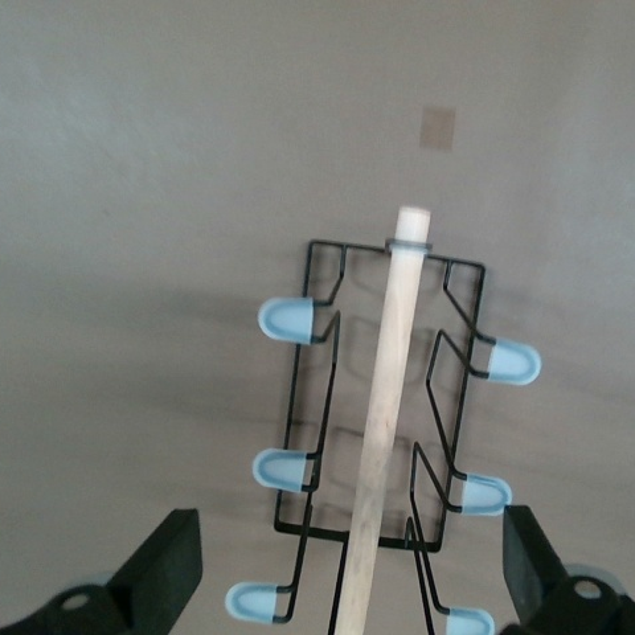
Point to the rack.
Answer:
(431, 544)
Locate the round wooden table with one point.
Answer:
I don't see a round wooden table.
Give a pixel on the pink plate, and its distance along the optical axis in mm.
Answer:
This photo doesn't show any pink plate.
